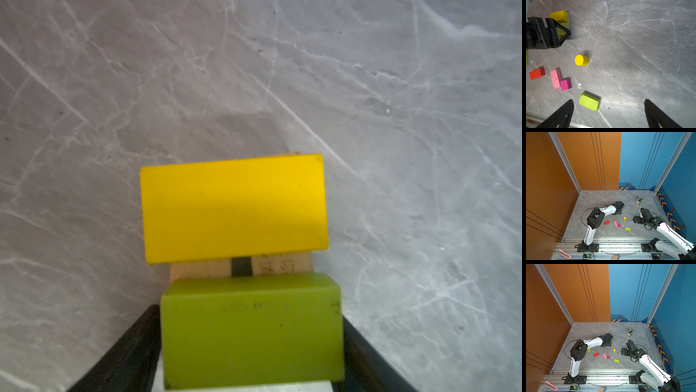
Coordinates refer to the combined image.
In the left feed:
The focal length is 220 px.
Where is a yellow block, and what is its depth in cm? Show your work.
Pixel: (233, 206)
Endpoints: (142, 216), (325, 201)
Span in pixels = sqrt((325 - 142)^2 + (216 - 201)^2) = 184 px
Physical span ≈ 6.1 cm
Distance = focal length * physical span / span in pixels = 220 * 6.1 / 184 = 7.3 cm
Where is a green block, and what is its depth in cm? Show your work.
Pixel: (252, 342)
Endpoints: (161, 335), (342, 326)
Span in pixels = sqrt((342 - 161)^2 + (335 - 326)^2) = 181 px
Physical span ≈ 5.9 cm
Distance = focal length * physical span / span in pixels = 220 * 5.9 / 181 = 7.2 cm
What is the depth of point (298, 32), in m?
0.10
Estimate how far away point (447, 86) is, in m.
0.10
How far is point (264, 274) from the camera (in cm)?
8.4
